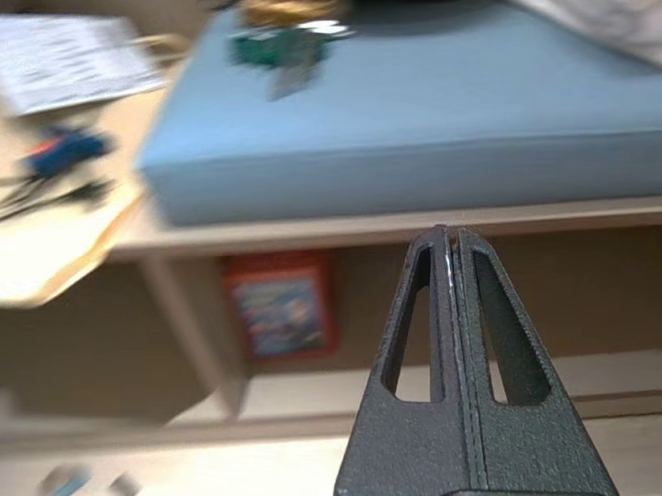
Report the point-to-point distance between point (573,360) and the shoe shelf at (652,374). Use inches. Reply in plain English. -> Straight-line distance, point (573,360) to the shoe shelf at (652,374): 4.8 in.
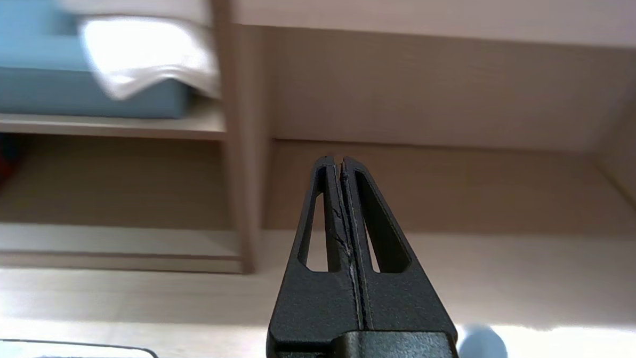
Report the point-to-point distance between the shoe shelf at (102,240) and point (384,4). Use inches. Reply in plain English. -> Straight-line distance, the shoe shelf at (102,240) to point (384,4): 30.8 in.
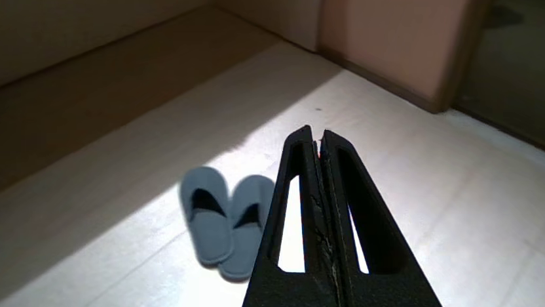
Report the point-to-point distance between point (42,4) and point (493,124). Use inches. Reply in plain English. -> Straight-line distance, point (42,4) to point (493,124): 53.1 in.
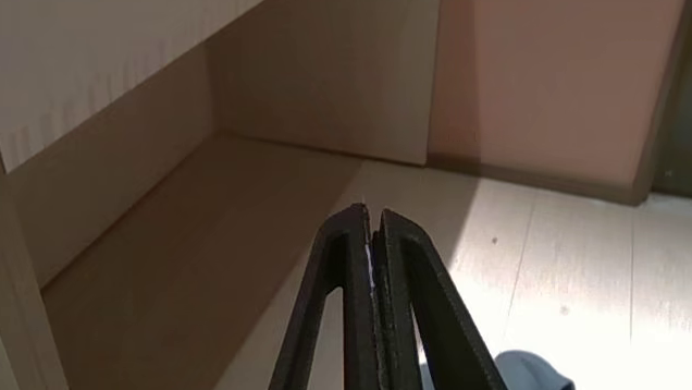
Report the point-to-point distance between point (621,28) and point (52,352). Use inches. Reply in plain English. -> Straight-line distance, point (621,28) to point (52,352): 48.8 in.
